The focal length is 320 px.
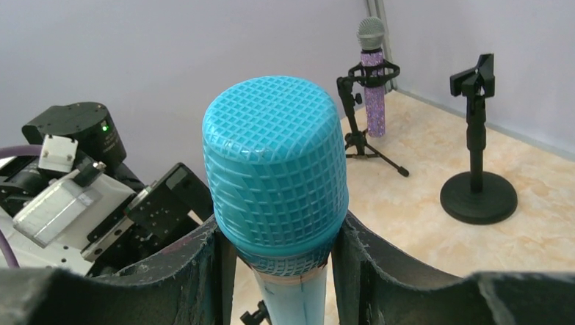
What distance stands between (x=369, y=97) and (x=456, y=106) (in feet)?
0.790

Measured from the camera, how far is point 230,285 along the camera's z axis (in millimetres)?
115

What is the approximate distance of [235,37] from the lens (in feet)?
2.327

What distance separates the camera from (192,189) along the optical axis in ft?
0.866

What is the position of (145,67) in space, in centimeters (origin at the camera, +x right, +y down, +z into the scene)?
(-29.5, -19.9, 66.6)

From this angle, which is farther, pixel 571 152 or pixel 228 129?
pixel 571 152

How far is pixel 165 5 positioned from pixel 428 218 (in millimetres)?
635

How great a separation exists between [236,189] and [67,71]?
69.9 cm

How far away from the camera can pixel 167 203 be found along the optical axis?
270 millimetres

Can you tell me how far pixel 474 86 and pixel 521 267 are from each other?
24.8 cm

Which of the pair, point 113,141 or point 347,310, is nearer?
point 347,310

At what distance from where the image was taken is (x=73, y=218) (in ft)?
0.684

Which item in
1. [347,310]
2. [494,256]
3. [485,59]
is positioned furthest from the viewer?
[494,256]

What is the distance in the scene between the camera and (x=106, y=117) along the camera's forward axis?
286mm

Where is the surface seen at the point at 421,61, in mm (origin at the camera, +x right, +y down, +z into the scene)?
(326, -244, 762)

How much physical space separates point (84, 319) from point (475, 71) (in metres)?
0.459

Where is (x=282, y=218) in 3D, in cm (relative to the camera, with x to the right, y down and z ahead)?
(-0.1, 1.5, 8.7)

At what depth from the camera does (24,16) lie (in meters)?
0.560

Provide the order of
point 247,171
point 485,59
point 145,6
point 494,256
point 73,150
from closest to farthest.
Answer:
point 247,171 < point 73,150 < point 485,59 < point 494,256 < point 145,6

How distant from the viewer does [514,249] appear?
1.409 ft

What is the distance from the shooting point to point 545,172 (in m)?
0.504

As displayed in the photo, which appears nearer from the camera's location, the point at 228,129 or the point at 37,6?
the point at 228,129

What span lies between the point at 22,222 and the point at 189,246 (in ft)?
0.560
